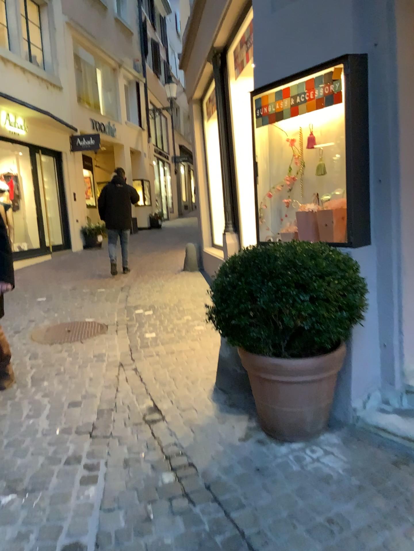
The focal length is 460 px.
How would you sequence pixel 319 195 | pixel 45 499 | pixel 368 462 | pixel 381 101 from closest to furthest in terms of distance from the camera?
pixel 45 499 < pixel 368 462 < pixel 381 101 < pixel 319 195

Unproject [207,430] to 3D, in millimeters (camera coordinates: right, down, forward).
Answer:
(5, 877, 2488)

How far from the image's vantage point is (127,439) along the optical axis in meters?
2.45

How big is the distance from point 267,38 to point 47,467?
265 cm

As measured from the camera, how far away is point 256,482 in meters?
2.01

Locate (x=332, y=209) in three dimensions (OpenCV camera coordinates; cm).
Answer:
(70, -34, 255)

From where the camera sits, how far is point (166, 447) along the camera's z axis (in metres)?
2.34

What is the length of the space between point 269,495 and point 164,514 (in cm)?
45

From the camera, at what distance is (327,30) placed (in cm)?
240

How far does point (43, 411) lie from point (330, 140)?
234 centimetres

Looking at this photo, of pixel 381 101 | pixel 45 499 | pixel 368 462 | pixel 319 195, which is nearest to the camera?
pixel 45 499

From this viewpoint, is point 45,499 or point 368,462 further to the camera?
point 368,462

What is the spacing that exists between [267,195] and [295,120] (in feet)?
1.68

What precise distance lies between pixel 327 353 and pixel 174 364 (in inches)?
59.7

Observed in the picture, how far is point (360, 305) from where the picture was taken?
2.27 meters

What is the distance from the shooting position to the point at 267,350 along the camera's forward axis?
7.34ft

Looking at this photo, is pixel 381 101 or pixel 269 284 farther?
pixel 381 101

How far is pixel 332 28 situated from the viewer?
239 centimetres

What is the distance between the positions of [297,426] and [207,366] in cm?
120

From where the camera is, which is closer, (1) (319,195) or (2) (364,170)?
(2) (364,170)

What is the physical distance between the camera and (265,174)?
3.03 m

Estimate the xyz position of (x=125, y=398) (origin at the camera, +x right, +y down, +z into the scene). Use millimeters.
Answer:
(-523, 832, 2953)

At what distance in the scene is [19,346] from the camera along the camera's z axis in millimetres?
4008
